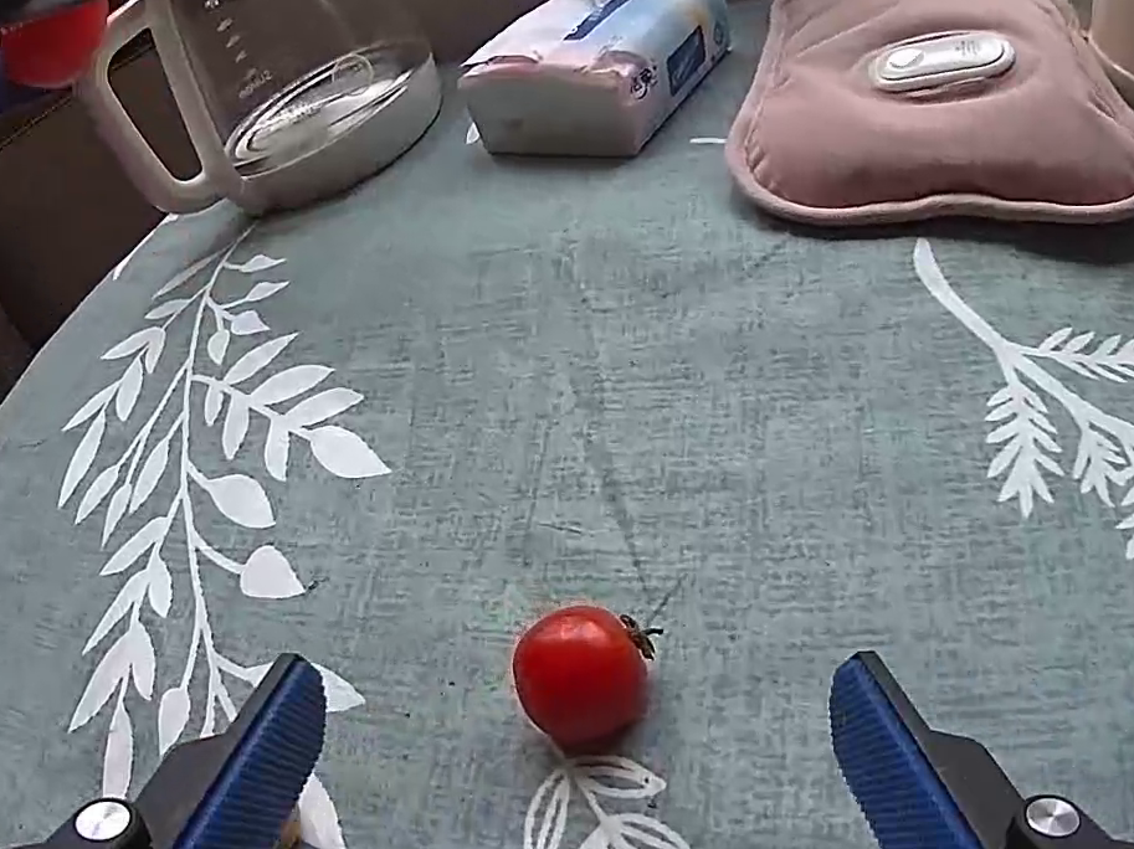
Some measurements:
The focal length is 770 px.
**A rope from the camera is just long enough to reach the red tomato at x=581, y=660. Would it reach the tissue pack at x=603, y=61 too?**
No

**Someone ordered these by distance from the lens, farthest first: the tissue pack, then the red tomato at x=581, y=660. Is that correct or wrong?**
Correct

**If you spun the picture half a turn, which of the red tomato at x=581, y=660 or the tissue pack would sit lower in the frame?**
The tissue pack

